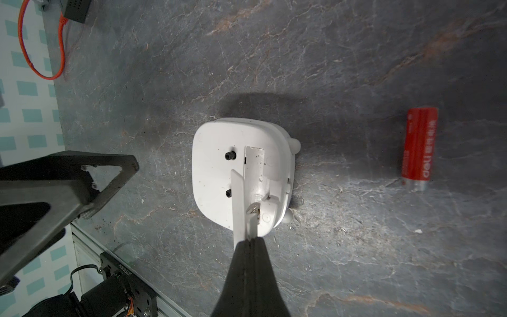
1. How long is the battery in actual size? In inches, please.
1.9 in
